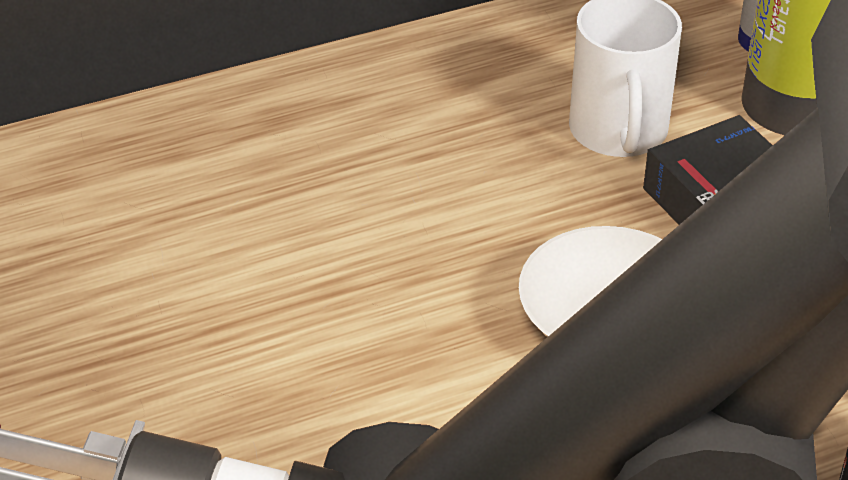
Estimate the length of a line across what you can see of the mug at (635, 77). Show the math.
Physical size ≈ 7.7 cm
Edge pixels: (573, 73), (674, 81)
Size in pixels = √((674 - 573)² + (81 - 73)²) = 101 px
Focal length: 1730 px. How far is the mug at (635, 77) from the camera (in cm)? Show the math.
Depth = focal length × physical size / size in pixels = 1730 × 7.7 / 101 = 131.9 cm
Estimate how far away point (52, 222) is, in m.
1.29
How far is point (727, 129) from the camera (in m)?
1.31
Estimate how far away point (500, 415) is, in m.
0.88
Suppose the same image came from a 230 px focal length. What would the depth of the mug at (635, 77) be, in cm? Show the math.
Depth = focal length × physical size / size in pixels = 230 × 7.7 / 101 = 17.5 cm
